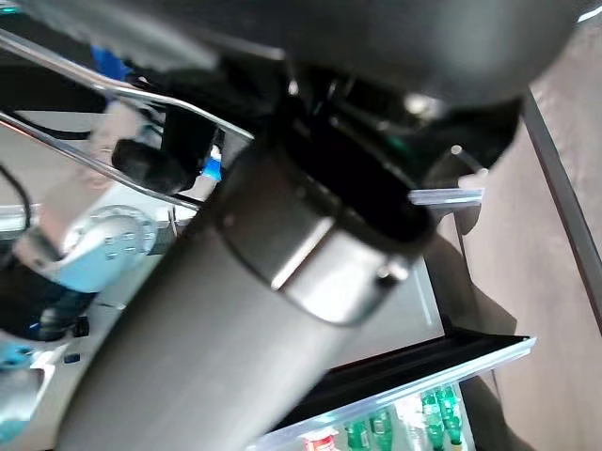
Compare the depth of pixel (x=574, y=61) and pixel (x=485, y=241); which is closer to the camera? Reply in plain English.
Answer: Pixel (x=574, y=61) is in front.
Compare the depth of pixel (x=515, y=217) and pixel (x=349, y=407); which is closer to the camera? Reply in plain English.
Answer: Pixel (x=349, y=407) is in front.
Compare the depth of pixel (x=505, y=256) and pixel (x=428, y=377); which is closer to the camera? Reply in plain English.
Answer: Pixel (x=428, y=377) is in front.
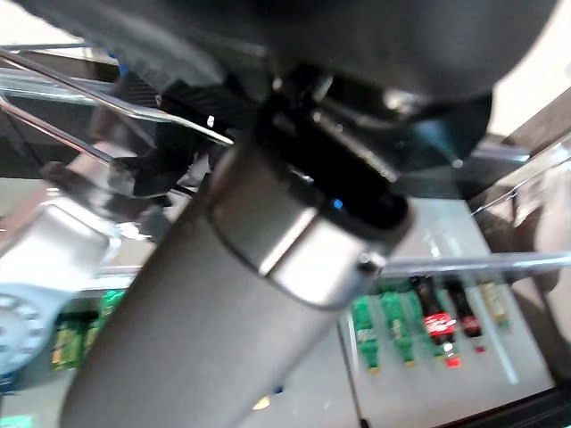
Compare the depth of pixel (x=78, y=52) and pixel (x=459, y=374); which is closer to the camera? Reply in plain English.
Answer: Pixel (x=78, y=52) is in front.
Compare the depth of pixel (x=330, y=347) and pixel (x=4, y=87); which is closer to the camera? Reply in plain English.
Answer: Pixel (x=4, y=87) is in front.
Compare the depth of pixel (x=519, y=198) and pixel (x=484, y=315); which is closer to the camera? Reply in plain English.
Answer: Pixel (x=484, y=315) is in front.
